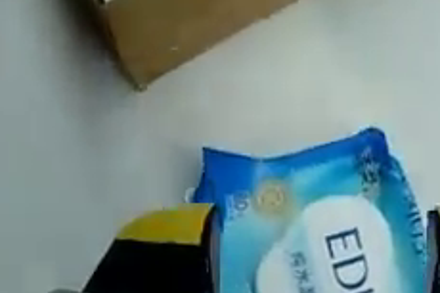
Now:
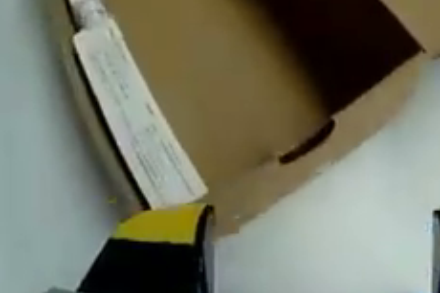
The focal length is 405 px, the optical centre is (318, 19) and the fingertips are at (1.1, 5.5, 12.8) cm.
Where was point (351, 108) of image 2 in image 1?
out of view
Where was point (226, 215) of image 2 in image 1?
[164, 46]
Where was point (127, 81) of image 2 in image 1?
out of view
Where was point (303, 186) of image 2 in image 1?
[242, 31]
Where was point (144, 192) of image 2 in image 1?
out of view
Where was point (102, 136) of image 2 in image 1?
out of view
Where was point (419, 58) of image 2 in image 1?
out of view
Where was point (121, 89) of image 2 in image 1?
out of view
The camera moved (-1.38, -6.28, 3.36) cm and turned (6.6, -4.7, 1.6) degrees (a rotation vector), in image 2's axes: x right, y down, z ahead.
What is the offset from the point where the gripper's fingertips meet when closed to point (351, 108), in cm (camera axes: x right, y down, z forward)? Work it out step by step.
Same point in image 1: out of view, so can't triangulate
Depth by eye ≈ 16.8 cm
Right of the camera = (x − centre x) × depth ÷ focal length = (351 − 318) × 16.8 ÷ 405 = 1.4 cm
Down from the camera = (y − centre y) × depth ÷ focal length = (108 − 19) × 16.8 ÷ 405 = 3.7 cm
From the fingertips = (right, down, depth) − fingertips = (1.4, 3.7, 16.8) − (1.1, 5.5, 12.8) = (0.3, -1.8, 4.0) cm
Between the fingers? no
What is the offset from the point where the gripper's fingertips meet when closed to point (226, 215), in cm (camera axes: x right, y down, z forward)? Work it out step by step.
Same point in image 1: (164, 46)
Lens distortion: too large to triangulate
Depth by eye ≈ 16.8 cm
Right of the camera ≈ -4.2 cm
Down from the camera ≈ 9.1 cm
From the fingertips = (right, down, depth) − fingertips = (-4.2, 9.1, 16.8) − (1.1, 5.5, 12.8) = (-5.3, 3.6, 4.0) cm
Between the fingers? no
